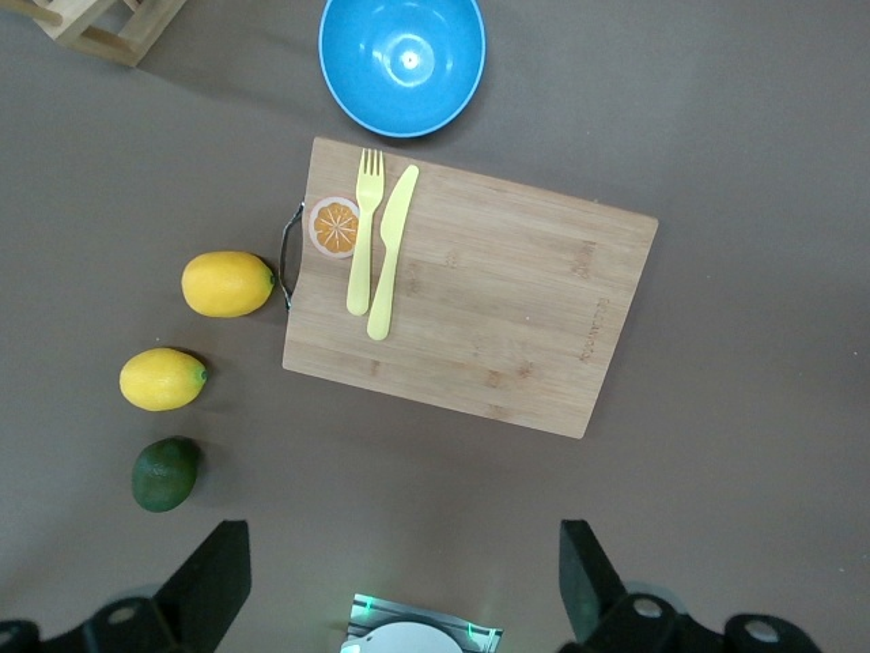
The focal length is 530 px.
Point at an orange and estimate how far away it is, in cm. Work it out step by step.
Location: (333, 218)
Edge pixels: (333, 197), (333, 257)
Size in the image = 257 - 197 = 60 px
Physical size ≈ 5.6 cm
Depth = focal length × physical size / size in the image = 530 × 5.6 / 60 = 49.5 cm
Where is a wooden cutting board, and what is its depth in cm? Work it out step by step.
Location: (518, 278)
Edge pixels: (304, 252), (621, 330)
Size in the image = √((621 - 304)² + (330 - 252)²) = 326 px
Physical size ≈ 32.1 cm
Depth = focal length × physical size / size in the image = 530 × 32.1 / 326 = 52.2 cm
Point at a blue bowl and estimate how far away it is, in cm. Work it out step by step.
Location: (400, 60)
Edge pixels: (322, 68), (481, 68)
Size in the image = 481 - 322 = 159 px
Physical size ≈ 13.1 cm
Depth = focal length × physical size / size in the image = 530 × 13.1 / 159 = 43.7 cm
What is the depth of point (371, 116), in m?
0.45
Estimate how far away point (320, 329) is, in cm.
54.1
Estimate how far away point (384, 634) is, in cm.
66.1
